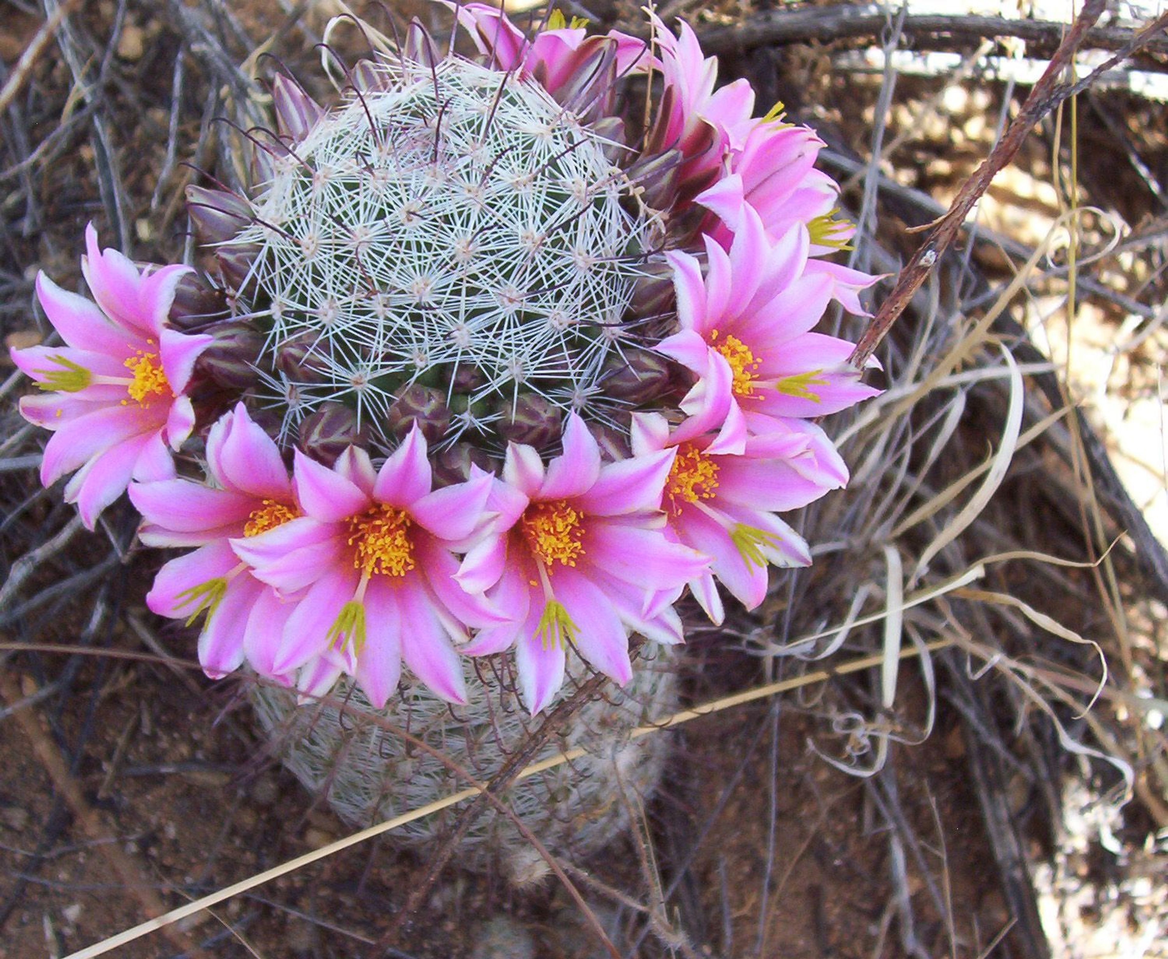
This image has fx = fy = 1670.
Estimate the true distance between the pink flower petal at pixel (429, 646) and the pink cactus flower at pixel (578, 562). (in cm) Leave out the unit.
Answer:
1.9
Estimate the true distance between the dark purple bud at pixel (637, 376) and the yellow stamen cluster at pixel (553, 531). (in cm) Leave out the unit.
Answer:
2.0
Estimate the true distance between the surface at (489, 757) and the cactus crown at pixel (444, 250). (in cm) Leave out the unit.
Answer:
7.4
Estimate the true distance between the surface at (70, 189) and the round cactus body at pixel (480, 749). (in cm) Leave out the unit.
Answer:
13.6
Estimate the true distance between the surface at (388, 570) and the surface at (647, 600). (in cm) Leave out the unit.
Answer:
2.8
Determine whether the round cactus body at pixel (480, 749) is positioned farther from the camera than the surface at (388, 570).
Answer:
yep
